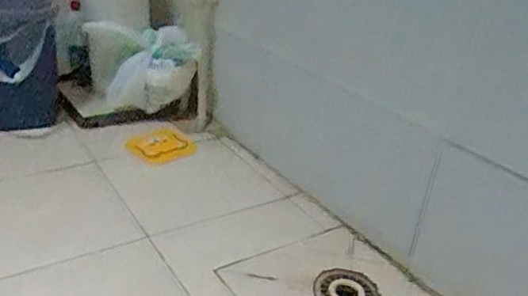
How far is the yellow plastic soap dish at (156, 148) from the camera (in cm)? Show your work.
Edges: (125, 144), (196, 148)
Actual size ~ 16.4 cm
Size in the image = sqrt((196 - 125)**2 + (148 - 144)**2) = 71 px
Focal length ~ 520 px
Depth = focal length * actual size / size in the image = 520 * 16.4 / 71 = 120.1 cm
